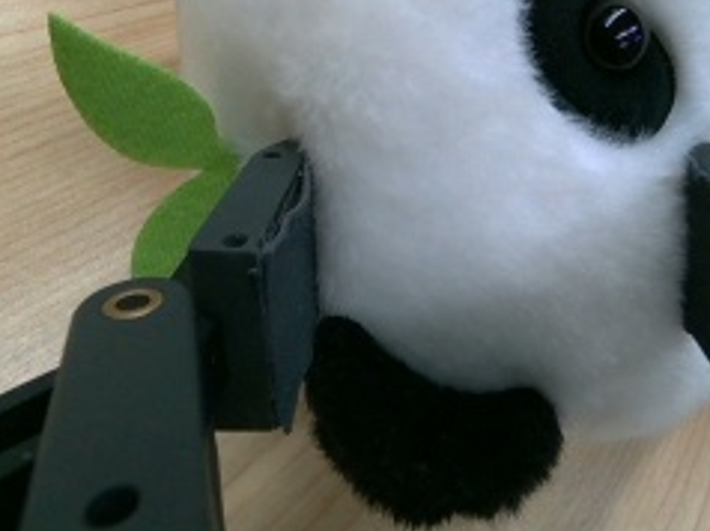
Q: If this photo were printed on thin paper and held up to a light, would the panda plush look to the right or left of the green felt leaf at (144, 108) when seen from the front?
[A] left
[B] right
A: [B] right
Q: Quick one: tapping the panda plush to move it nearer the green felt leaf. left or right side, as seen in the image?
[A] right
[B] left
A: [A] right
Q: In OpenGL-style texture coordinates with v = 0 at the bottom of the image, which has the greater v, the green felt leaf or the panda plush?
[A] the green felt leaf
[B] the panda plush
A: [B] the panda plush
